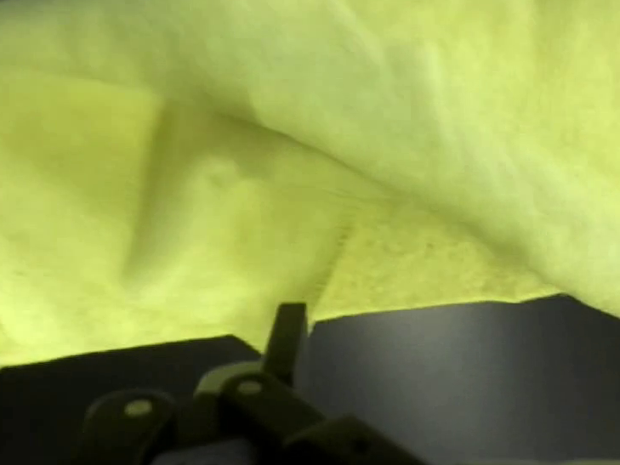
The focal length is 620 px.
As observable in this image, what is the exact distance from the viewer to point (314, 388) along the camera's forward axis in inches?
11.05

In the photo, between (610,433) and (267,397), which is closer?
(267,397)

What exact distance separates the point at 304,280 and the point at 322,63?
0.087 metres

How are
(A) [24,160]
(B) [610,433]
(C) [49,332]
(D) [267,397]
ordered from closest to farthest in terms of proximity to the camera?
(D) [267,397] → (A) [24,160] → (C) [49,332] → (B) [610,433]

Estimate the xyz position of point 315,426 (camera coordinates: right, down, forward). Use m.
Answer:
(0.001, 0.030, 0.096)

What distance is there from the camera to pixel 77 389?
0.919 ft

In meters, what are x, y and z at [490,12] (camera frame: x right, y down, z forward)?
(0.055, -0.068, 0.188)

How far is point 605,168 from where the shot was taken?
0.713ft

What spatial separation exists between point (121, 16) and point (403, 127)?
0.089 meters

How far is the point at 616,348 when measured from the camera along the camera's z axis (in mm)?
277

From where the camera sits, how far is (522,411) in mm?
297

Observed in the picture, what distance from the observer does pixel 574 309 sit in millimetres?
262

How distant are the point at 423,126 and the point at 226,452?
0.125m

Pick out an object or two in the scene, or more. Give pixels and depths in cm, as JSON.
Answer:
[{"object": "towel", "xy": [408, 91], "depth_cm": 19.4}]

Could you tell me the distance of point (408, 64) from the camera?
191 millimetres

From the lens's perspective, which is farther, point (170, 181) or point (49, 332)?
point (49, 332)

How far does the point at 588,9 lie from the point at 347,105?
8.0cm

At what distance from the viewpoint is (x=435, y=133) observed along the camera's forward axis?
0.200m
